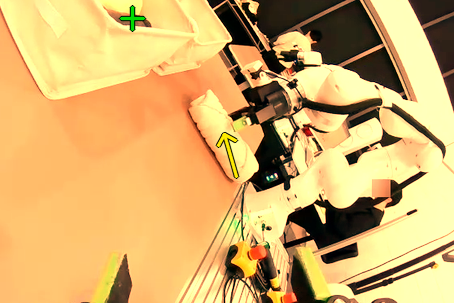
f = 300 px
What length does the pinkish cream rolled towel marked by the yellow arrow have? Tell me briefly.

close to 213 mm

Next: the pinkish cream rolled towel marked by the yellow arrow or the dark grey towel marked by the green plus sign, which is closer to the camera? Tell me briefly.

It's the dark grey towel.

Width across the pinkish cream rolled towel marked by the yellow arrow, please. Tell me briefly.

Best guess: 66 mm.

